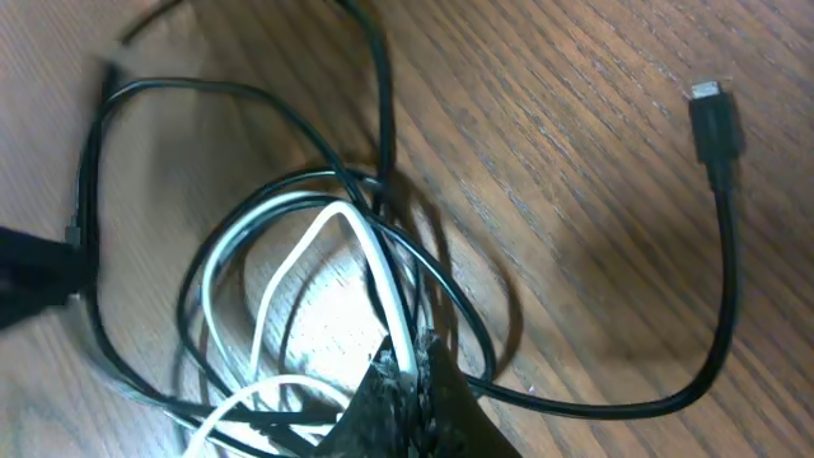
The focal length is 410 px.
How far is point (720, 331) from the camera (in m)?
0.139
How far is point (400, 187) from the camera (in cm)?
17.3
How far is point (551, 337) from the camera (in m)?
0.155
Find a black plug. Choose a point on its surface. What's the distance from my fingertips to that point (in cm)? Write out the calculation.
Where the fingertips would meet: pixel (402, 378), depth ≈ 9.5 cm
Black plug: pixel (714, 110), depth ≈ 13.8 cm
Forward = object depth − fingertip depth = 13.8 − 9.5 = 4.3 cm
Right of the fingertips ≈ 10.5 cm
Down from the fingertips ≈ -7.4 cm
Distance = √(forward² + right² + down²) = √(4.3² + 10.5² + (-7.4)²) = 13.5 cm
